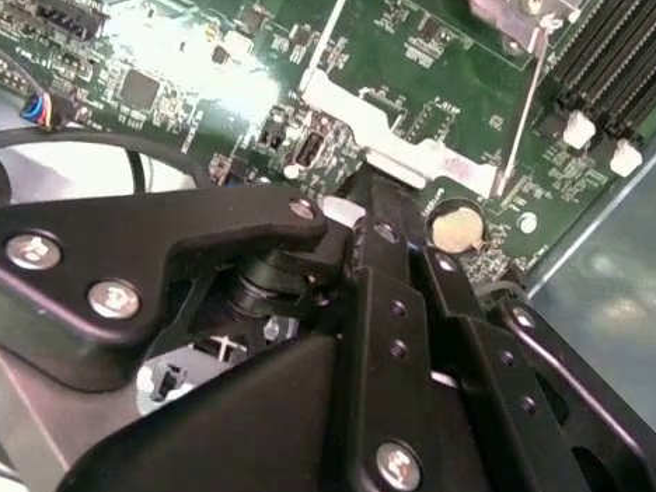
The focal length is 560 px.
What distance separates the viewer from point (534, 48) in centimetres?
17.2

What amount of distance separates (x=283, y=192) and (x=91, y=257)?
0.051m

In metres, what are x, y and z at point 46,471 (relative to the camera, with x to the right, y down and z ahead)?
(-0.031, 0.025, 0.063)

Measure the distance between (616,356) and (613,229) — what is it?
0.046m

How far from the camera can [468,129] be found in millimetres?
191

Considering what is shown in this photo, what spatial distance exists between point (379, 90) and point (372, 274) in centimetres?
10.3

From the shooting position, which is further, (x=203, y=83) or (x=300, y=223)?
(x=203, y=83)

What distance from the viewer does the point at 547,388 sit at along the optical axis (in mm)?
106

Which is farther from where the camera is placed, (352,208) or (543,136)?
(543,136)

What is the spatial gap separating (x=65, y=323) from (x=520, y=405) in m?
0.064

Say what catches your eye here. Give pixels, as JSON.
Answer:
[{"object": "cpu cover", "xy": [380, 132]}]

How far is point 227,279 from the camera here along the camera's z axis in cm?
11.0

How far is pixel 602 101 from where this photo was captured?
0.180m

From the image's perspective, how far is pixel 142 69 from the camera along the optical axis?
181 millimetres

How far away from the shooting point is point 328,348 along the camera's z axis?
0.086 meters

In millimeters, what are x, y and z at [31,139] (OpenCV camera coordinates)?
(-97, -35, 182)

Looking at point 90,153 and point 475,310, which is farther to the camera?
point 90,153

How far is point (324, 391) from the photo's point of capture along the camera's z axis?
78mm
